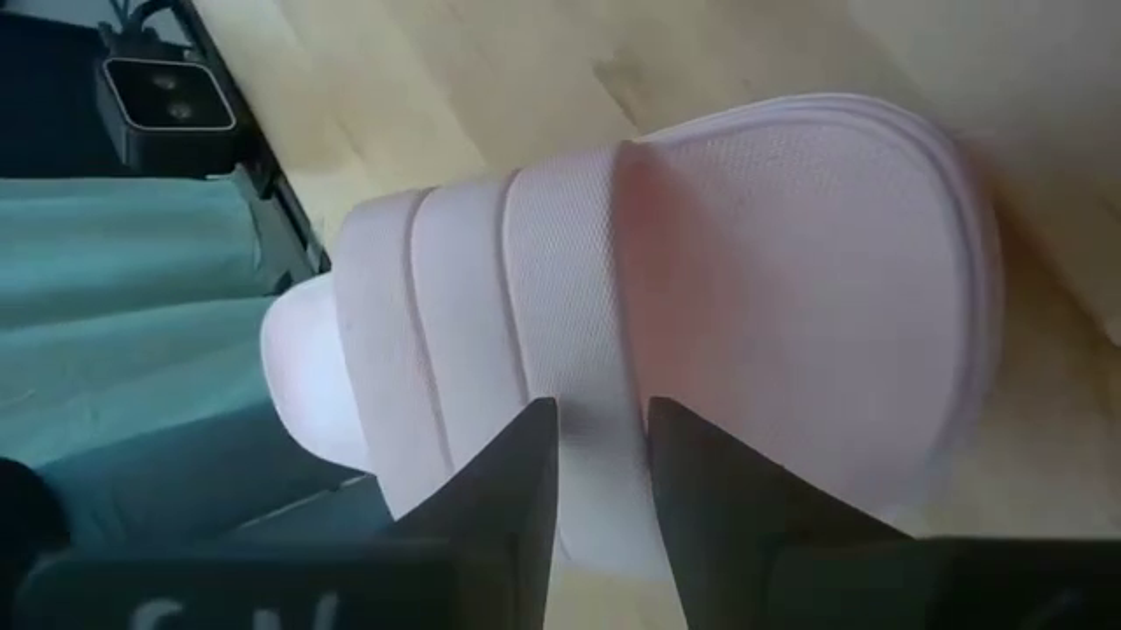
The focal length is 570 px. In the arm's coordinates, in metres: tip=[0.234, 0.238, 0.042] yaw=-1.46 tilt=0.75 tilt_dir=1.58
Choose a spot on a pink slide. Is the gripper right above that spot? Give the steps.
Pink slide: pixel (738, 265)
Going straight down, the gripper lands at: (623, 407)
Offset right in the picture ≈ 0.006 m
Offset up in the picture ≈ 0.025 m
Picture right, in the arm's axes = (cos(yaw), sin(yaw)) = (cos(-1.46), sin(-1.46)) = (0.111, -0.994)
Picture up, in the arm's axes = (-sin(yaw), cos(yaw)) = (0.994, 0.111)
Move = offset right * picture right + offset up * picture up = 0.006 * (0.111, -0.994) + 0.025 * (0.994, 0.111) = (0.026, -0.003) m
Goal = tip + move = (0.234, 0.238) + (0.026, -0.003) = (0.260, 0.235) m
Distance to move = sqrt(0.026^2 + (-0.003)^2) = 0.026 m
Lined up (within 0.02 m)? 0.026 >= 0.02, so no
